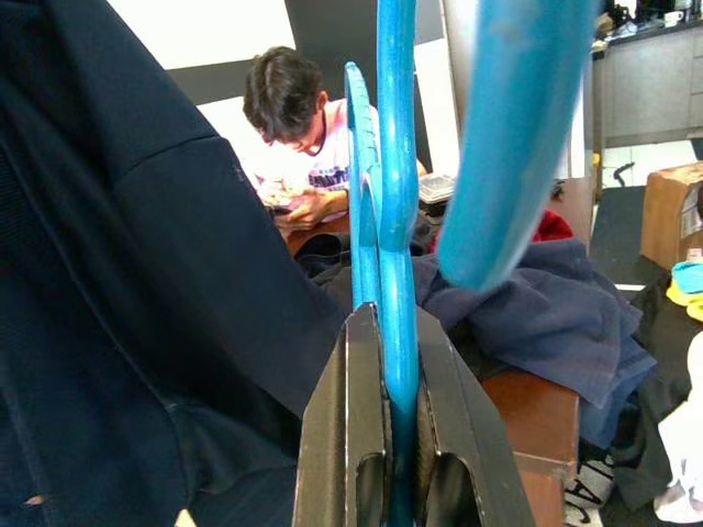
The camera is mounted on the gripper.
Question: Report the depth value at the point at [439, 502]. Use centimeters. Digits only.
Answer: 6.7

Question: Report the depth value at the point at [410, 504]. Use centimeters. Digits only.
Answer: 7.3

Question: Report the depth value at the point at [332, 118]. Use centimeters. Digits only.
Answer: 99.9

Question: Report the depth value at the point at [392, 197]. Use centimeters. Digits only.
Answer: 7.5

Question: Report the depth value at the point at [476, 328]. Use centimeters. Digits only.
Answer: 37.4

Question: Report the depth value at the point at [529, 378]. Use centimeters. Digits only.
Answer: 35.4

